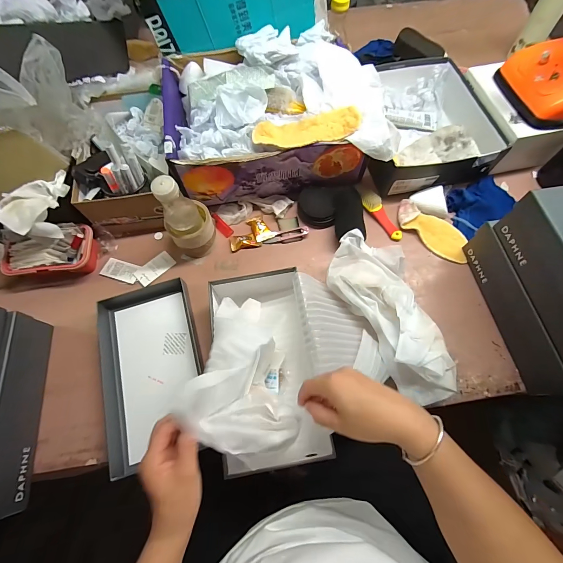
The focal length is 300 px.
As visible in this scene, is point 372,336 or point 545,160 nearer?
point 372,336

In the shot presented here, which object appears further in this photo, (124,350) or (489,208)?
(489,208)

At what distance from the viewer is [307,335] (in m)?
0.481

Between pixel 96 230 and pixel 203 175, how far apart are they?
260 mm

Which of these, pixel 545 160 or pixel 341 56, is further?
pixel 545 160

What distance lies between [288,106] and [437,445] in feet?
2.014

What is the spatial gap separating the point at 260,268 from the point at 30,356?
0.432 metres

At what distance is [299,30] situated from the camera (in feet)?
2.153

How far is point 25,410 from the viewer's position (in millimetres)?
497

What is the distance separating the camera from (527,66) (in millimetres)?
610

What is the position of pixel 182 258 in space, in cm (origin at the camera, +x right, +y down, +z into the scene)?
(-20.9, -4.8, 63.6)

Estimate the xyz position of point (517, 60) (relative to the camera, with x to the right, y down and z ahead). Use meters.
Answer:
(0.488, -0.456, 0.624)

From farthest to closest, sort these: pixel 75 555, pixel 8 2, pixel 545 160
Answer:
pixel 75 555, pixel 545 160, pixel 8 2

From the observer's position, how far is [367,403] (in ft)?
1.007

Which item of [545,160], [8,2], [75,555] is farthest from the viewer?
[75,555]

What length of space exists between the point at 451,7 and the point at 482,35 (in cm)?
19.3

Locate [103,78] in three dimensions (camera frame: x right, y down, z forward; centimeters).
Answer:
(-38.4, -43.9, 65.2)

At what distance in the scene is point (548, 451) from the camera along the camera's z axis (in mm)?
796

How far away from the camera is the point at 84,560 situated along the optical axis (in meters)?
1.012

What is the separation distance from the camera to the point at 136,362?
0.554 meters

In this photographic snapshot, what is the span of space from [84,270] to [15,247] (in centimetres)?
12.5

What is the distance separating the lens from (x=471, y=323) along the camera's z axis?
57.1cm

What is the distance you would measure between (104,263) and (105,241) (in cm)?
4.7
